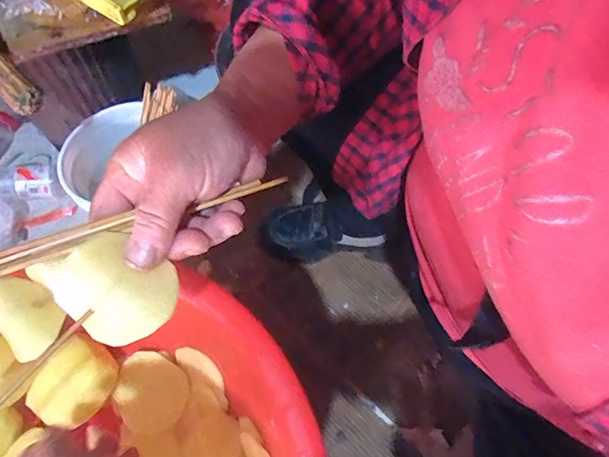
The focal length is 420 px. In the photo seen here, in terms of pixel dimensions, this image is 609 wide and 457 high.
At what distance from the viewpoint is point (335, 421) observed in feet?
1.95

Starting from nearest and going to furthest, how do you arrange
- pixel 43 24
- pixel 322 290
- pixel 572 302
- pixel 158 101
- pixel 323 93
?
1. pixel 572 302
2. pixel 323 93
3. pixel 43 24
4. pixel 158 101
5. pixel 322 290

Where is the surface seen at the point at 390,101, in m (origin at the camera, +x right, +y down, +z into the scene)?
(0.074, -0.110, 0.361)

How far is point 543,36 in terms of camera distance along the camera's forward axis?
0.534 feet

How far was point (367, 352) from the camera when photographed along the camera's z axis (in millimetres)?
639

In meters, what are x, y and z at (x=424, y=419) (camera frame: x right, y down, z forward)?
(0.160, 0.255, 0.585)

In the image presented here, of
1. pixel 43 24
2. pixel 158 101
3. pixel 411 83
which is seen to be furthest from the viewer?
pixel 158 101

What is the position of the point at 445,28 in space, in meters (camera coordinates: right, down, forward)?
(0.069, -0.099, 0.206)

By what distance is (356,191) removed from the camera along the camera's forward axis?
15.53 inches

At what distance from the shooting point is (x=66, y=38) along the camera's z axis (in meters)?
0.52

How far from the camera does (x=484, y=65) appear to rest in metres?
0.18

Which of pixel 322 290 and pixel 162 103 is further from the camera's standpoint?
pixel 322 290

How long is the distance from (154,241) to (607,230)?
0.21 m

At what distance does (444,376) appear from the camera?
60.7cm

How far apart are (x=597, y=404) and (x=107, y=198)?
0.842ft

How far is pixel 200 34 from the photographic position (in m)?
0.93

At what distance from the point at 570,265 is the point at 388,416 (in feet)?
1.65

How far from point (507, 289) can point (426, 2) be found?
147mm

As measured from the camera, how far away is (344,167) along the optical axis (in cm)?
40.3

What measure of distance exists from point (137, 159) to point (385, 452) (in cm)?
51.0

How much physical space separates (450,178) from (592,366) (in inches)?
4.05

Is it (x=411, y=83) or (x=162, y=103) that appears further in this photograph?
(x=162, y=103)

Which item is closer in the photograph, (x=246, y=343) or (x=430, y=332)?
(x=246, y=343)
